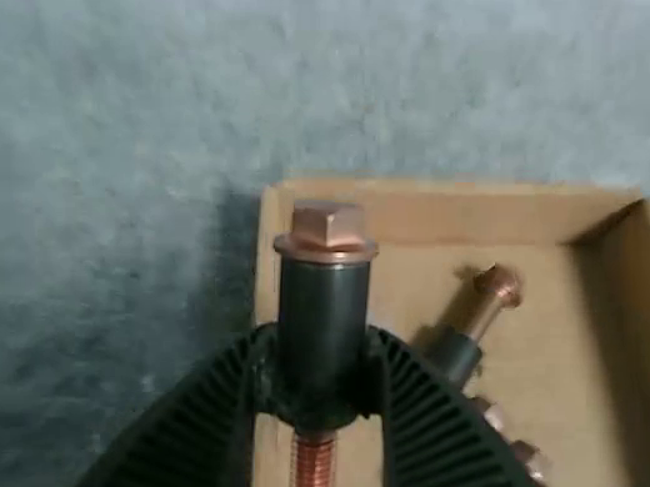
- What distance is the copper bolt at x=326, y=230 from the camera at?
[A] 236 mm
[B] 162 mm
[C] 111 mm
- [C] 111 mm
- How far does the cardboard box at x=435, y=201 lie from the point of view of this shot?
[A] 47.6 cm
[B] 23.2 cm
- [B] 23.2 cm
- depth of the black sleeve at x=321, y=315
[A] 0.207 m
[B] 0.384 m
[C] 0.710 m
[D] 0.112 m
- [D] 0.112 m
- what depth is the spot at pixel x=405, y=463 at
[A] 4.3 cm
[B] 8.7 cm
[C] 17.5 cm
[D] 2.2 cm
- [B] 8.7 cm
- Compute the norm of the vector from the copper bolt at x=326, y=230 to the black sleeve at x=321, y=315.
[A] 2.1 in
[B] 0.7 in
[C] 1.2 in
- [B] 0.7 in
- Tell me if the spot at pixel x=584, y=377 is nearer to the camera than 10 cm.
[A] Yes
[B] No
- [B] No
